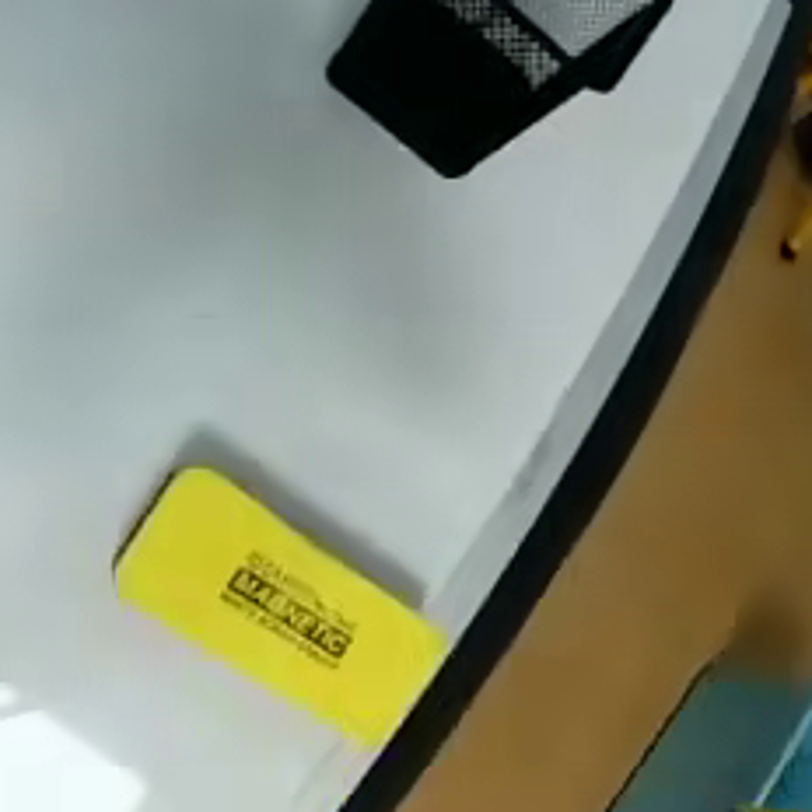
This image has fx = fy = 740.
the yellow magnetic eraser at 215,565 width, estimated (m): 0.05
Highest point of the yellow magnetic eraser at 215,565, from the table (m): 0.03
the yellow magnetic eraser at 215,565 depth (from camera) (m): 0.23
